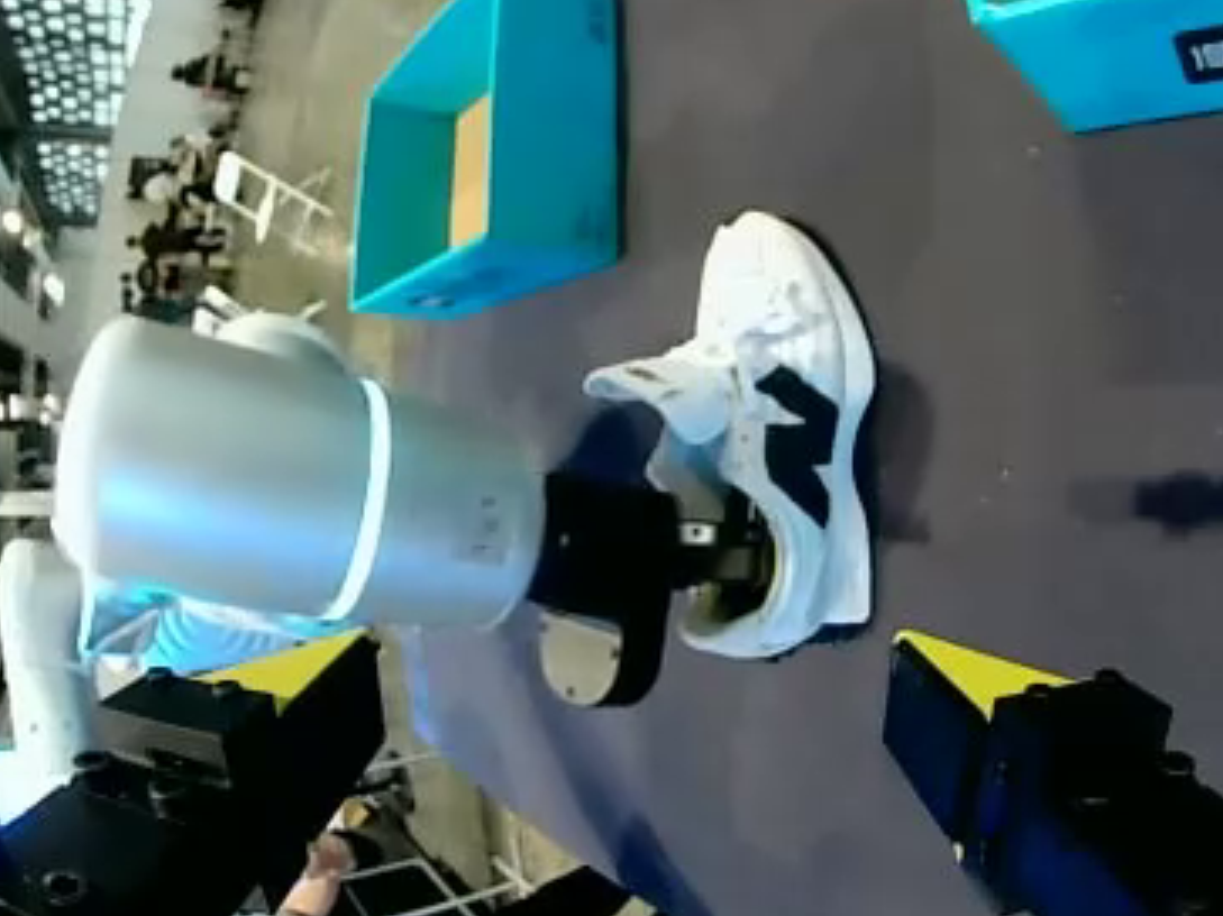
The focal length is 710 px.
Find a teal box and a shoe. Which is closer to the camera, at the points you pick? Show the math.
Teal box: pixel (1153, 55), depth ~ 23.0 cm
Shoe: pixel (766, 399), depth ~ 41.7 cm
Compare the depths: 23.0 < 41.7
Closer to the camera: teal box
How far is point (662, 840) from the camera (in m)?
0.576
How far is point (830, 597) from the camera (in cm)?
41.8
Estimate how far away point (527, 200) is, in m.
0.580
